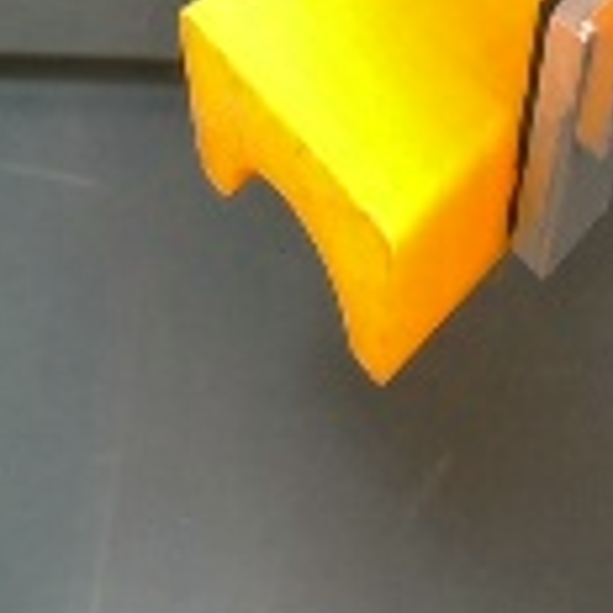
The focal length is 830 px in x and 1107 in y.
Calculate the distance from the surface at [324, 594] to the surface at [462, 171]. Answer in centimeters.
9.2 centimeters
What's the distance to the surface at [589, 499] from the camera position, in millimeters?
186 millimeters
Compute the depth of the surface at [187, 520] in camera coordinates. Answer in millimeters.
190 millimeters
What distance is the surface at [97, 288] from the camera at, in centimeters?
21.8 centimeters
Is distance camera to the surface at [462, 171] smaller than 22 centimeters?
yep
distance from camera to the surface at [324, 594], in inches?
7.1 inches
